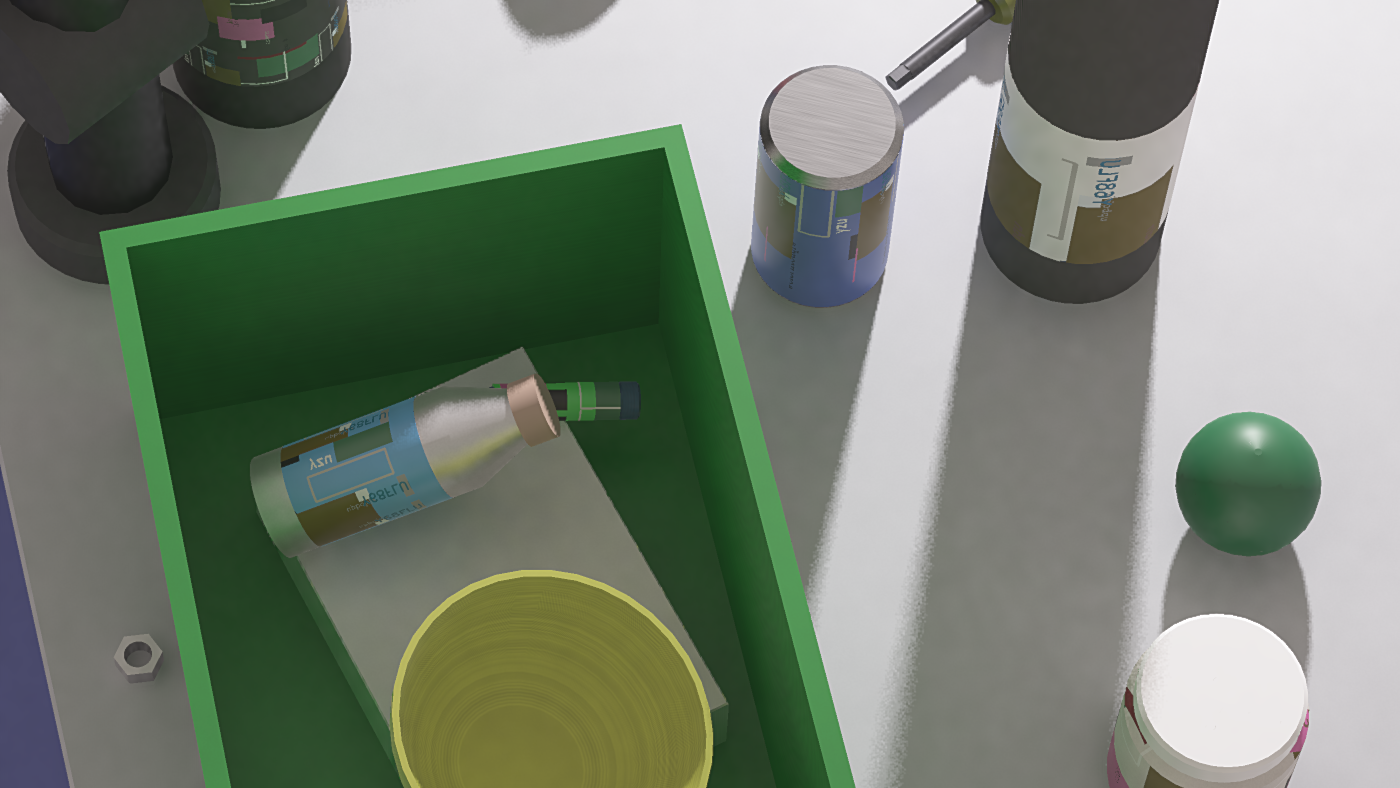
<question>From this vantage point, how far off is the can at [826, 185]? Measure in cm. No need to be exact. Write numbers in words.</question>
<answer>One hundred ninety-nine centimetres</answer>
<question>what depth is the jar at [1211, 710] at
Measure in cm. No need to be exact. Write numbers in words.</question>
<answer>One hundred ninety-one centimetres</answer>
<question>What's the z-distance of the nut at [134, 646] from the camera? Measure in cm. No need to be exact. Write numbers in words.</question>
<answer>Two hundred one centimetres</answer>
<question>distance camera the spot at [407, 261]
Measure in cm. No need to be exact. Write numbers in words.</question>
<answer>One hundred ninety-eight centimetres</answer>
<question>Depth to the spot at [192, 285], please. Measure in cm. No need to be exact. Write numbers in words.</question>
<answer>One hundred ninety-six centimetres</answer>
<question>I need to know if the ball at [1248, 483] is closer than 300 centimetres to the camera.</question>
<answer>Yep</answer>
